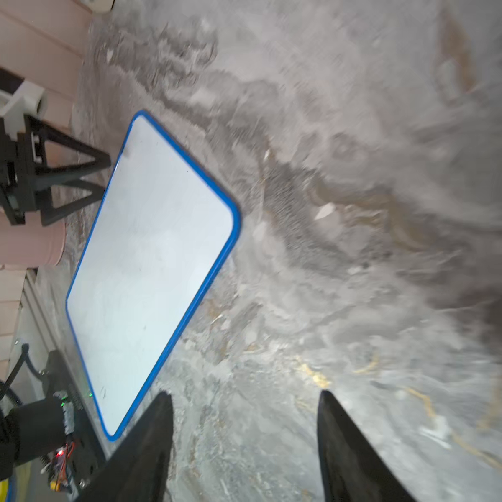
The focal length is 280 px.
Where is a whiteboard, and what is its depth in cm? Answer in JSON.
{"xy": [166, 229], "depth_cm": 28.2}
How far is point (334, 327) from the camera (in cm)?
17.0
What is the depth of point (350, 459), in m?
0.07
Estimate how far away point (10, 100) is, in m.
0.28
